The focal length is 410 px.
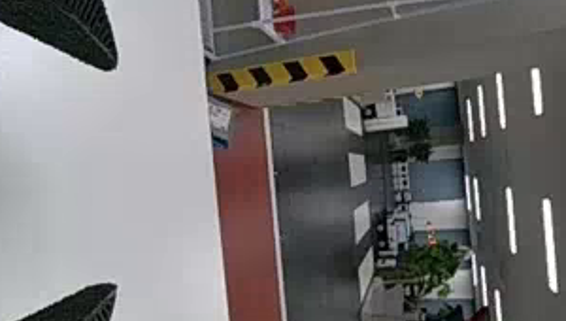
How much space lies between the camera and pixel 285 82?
214.5cm

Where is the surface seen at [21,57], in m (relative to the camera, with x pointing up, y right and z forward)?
(0.069, -0.174, 0.272)

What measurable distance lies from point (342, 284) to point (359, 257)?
148.4 cm

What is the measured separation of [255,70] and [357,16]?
22.76 inches

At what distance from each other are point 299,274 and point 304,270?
0.619ft

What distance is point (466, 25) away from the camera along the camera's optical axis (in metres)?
1.83

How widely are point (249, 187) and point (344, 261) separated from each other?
10.445ft

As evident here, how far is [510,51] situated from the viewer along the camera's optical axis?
201.8 cm

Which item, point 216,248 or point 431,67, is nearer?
point 216,248

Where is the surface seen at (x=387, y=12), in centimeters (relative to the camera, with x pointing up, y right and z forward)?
(68.5, 48.6, 191.5)

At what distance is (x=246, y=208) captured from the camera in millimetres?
2899

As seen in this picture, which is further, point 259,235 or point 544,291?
point 544,291

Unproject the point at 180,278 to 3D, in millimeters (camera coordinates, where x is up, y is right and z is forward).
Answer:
(-122, -106, 417)

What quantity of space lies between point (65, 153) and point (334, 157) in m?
5.60

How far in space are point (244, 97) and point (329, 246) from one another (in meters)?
3.05

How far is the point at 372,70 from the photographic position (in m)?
2.11

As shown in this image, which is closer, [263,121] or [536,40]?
[536,40]

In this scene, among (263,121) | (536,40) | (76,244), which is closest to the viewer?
(76,244)

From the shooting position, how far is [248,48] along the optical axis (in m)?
2.14

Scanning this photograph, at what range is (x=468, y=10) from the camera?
1831mm

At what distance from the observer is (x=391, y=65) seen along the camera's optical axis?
2.03m

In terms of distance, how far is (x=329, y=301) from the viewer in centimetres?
480.3

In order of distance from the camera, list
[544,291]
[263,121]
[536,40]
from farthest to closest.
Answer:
1. [544,291]
2. [263,121]
3. [536,40]
